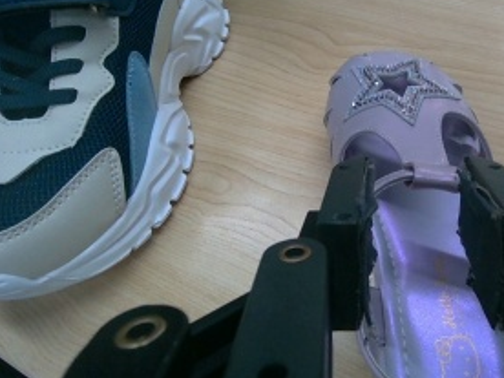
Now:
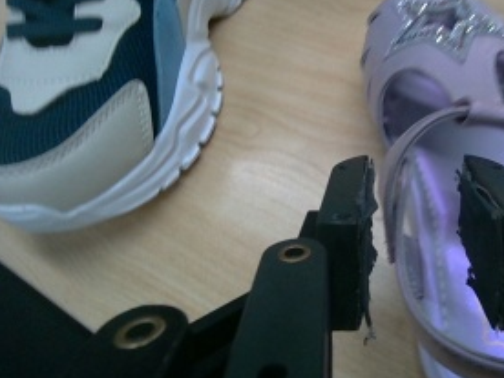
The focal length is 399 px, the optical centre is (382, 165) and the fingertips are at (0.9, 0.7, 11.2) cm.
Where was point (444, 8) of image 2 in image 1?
[397, 73]
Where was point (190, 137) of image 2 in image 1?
[162, 196]
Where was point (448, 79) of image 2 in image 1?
[400, 142]
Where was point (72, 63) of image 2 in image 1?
[46, 133]
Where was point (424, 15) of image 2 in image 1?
[379, 80]
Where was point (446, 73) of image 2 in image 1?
[398, 136]
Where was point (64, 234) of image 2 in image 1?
[33, 300]
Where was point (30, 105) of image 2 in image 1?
[4, 175]
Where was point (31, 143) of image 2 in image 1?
[4, 213]
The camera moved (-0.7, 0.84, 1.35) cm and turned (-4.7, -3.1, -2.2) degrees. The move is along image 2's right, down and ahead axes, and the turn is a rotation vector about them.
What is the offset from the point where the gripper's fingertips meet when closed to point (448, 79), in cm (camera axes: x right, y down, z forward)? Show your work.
In image 1: (400, 142)
Lens distortion: small
Without the rotation = (400, 142) rotated by (4.7, 3.1, 2.2) degrees = (423, 110)
Disparity in y = 110 − 79 = 31 px
Pixels from centre = 110 − 165 = -55 px
Depth = (focal length × move down − pixels from centre × move ahead) / disparity = (399 × 0.84 − (-55) × 1.35) / 31 = (335.16 − (-74.25)) / 31 = 409.41 / 31 = 13.2 cm
Right of the camera = (x − centre x) × depth / focal length = (448 − 382) × 13.2 / 399 = 2.2 cm
Down from the camera = (y − centre y) × depth / focal length = (79 − 165) × 13.2 / 399 = -2.8 cm
Offset = (right, down, depth) − fingertips = (2.2, -2.8, 13.2) − (0.9, 0.7, 11.2) = (1.3, -3.5, 2.0) cm
Would the fingertips close on that exact spot? no
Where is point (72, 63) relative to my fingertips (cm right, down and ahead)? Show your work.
In image 1: (46, 133)
Lens distortion: small
Without the rotation = (46, 133) rotated by (4.7, 3.1, 2.2) degrees = (80, 90)
Disparity in y = 90 − 63 = 27 px
Pixels from centre = 90 − 165 = -75 px
Depth = (focal length × move down − pixels from centre × move ahead) / disparity = (399 × 0.84 − (-75) × 1.35) / 27 = (335.16 − (-101.25)) / 27 = 436.41 / 27 = 16.2 cm
Right of the camera ≈ -12.8 cm
Down from the camera ≈ -4.2 cm
Offset = (right, down, depth) − fingertips = (-12.8, -4.2, 16.2) − (0.9, 0.7, 11.2) = (-13.7, -4.9, 5.0) cm
Would the fingertips close on that exact spot? no
